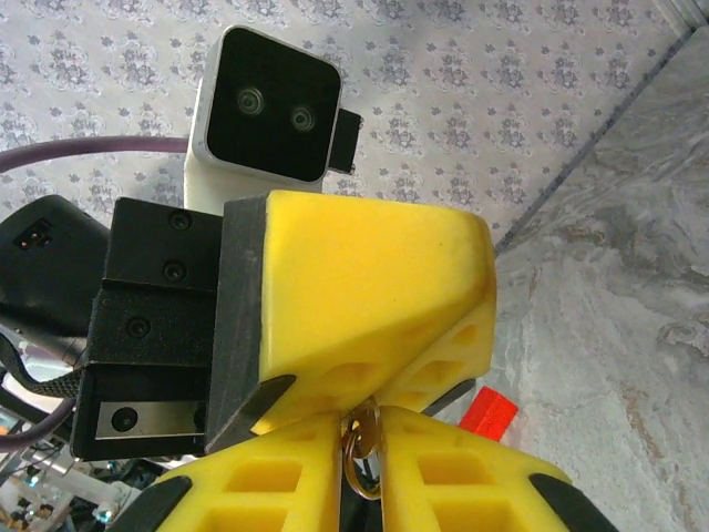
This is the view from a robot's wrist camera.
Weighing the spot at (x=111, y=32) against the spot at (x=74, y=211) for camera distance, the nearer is the spot at (x=74, y=211).
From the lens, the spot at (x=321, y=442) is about 7.5cm away.
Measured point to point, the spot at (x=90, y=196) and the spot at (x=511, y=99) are 62.7cm apart.
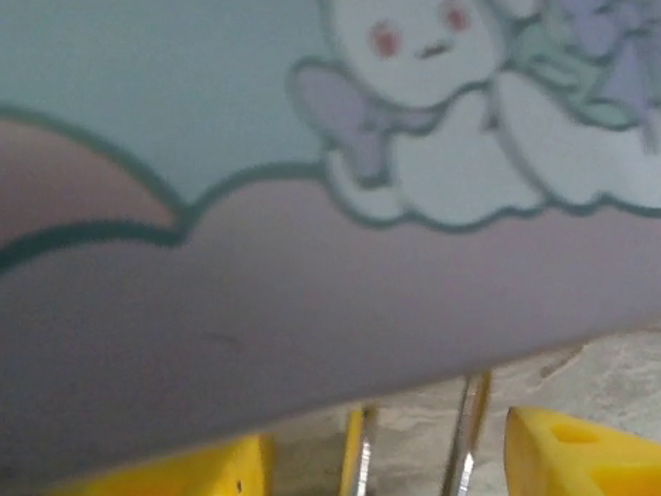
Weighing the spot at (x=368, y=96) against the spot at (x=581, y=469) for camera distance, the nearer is the spot at (x=368, y=96).
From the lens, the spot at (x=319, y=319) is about 3.2cm away.
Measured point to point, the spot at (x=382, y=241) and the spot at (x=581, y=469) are 5.1cm apart.
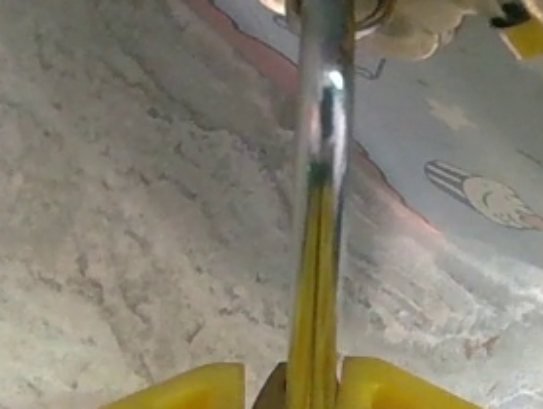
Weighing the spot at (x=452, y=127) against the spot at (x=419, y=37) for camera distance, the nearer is the spot at (x=419, y=37).
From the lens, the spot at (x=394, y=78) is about 8.8cm away.
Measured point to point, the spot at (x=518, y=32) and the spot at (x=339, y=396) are 4.2cm apart.
